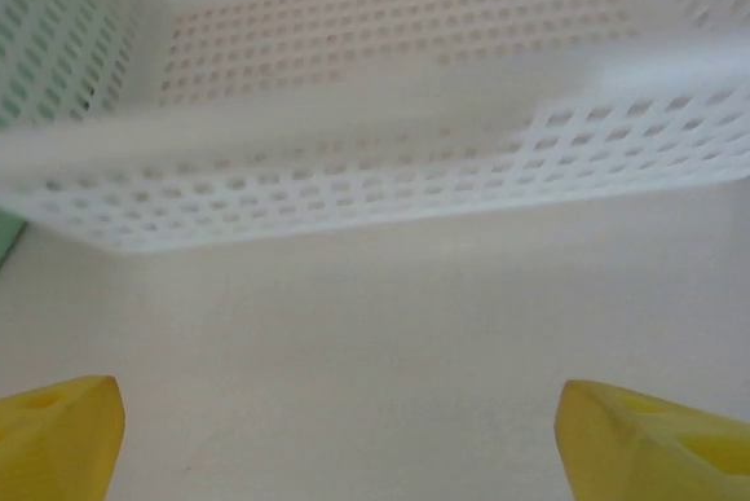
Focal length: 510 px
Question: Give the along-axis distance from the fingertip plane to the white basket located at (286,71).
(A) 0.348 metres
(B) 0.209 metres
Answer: (B)

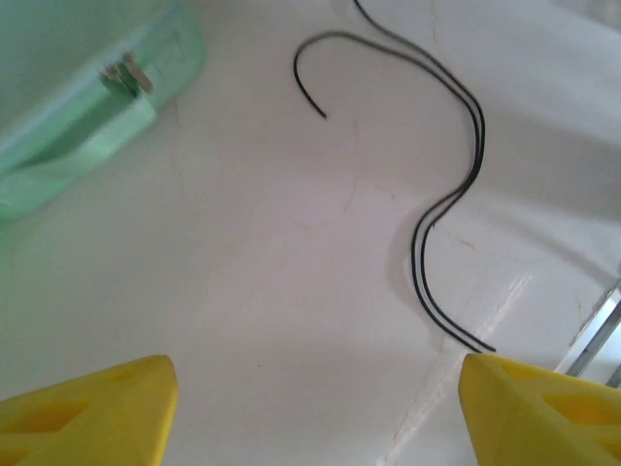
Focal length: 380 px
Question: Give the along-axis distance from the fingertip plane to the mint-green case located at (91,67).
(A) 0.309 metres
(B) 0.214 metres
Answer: (B)

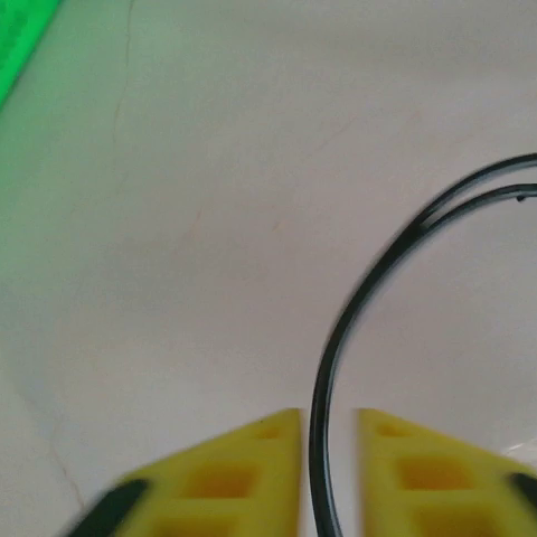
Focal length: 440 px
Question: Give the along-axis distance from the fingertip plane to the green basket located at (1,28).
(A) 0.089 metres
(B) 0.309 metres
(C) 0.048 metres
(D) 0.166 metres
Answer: (D)

